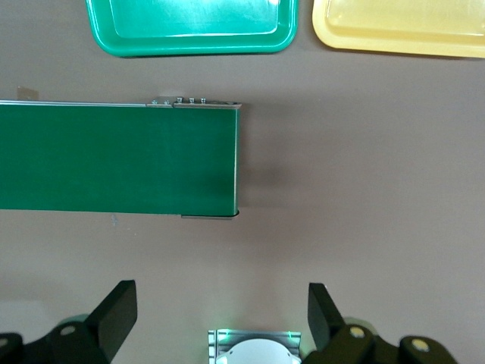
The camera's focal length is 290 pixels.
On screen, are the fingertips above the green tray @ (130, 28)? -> no
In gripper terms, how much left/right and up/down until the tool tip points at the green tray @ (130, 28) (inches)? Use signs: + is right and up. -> [-5.3, +9.2]
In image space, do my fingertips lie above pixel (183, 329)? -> yes
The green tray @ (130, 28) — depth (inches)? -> 14.9
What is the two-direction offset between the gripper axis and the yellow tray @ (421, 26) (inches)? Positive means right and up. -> [+9.5, +9.2]
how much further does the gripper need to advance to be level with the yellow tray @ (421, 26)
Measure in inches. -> 9.3
